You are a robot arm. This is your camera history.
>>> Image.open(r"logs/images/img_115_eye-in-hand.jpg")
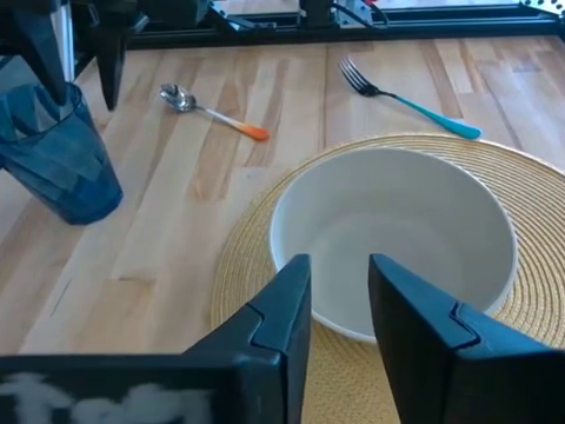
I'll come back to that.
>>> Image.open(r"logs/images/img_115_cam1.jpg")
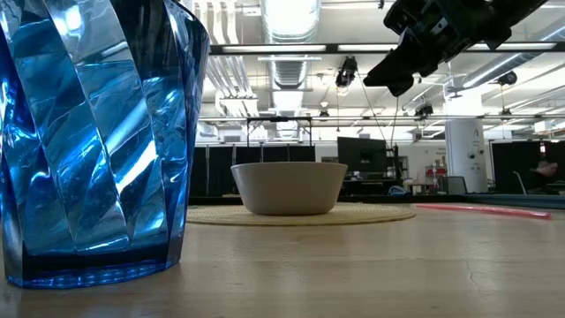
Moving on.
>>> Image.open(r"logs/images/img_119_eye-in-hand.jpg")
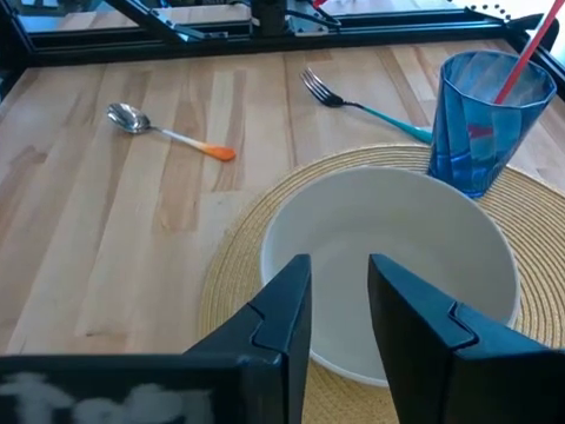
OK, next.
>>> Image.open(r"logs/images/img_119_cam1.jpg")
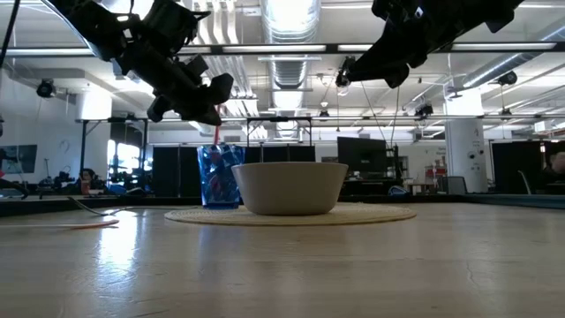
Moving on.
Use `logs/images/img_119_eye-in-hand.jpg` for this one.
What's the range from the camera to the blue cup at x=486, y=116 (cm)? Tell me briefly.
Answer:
The depth of the blue cup at x=486, y=116 is 29.4 cm.
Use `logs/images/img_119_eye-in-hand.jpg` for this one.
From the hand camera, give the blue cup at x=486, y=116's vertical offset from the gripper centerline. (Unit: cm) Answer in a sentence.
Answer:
According to the wrist camera, the blue cup at x=486, y=116 sits relative to the claw's center line at 2.0 cm up.
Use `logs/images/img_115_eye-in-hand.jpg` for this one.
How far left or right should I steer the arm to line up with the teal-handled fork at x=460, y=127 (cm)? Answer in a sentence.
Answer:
The lateral shift required before the jaws line up with the teal-handled fork at x=460, y=127 is 15.7 cm right.
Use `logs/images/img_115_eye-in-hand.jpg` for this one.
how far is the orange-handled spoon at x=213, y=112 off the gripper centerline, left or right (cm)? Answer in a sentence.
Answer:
The left-right offset of the orange-handled spoon at x=213, y=112 with respect to the end effector is 13.3 cm left.
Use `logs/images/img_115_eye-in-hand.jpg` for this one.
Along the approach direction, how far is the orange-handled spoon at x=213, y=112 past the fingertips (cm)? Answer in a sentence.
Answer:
The gripper's remaining advance to be level with the orange-handled spoon at x=213, y=112 is 39.7 cm.
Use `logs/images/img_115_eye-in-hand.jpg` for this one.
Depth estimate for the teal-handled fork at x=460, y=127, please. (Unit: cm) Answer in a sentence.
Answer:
The estimated depth of the teal-handled fork at x=460, y=127 from the camera is 42.9 cm.
